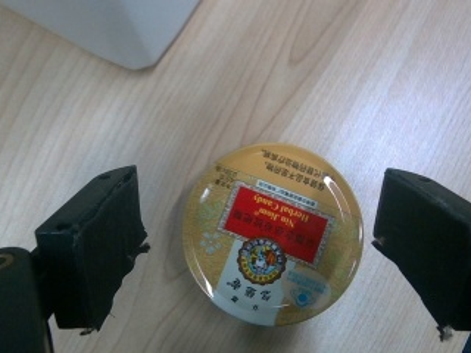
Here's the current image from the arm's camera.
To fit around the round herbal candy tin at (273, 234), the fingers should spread 6.7 centimeters.
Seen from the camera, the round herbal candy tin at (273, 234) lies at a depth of 12.1 centimeters.
